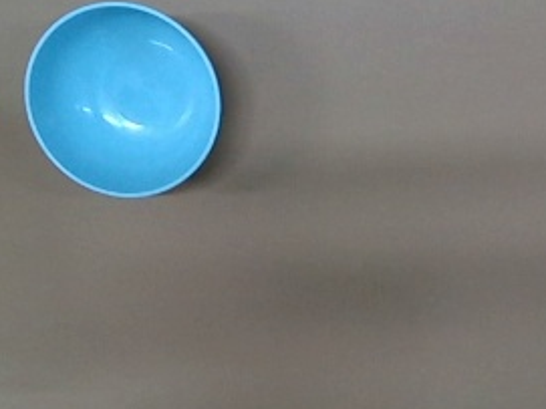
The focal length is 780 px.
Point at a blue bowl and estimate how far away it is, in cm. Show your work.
Location: (119, 83)
Edge pixels: (27, 99), (220, 99)
Size in pixels = 220 - 27 = 193 px
True size ≈ 13.1 cm
Distance from the camera = focal length · true size / size in pixels = 780 · 13.1 / 193 = 52.9 cm
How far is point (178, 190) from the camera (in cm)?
60.3
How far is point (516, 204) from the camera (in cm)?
59.6
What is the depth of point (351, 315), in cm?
62.3
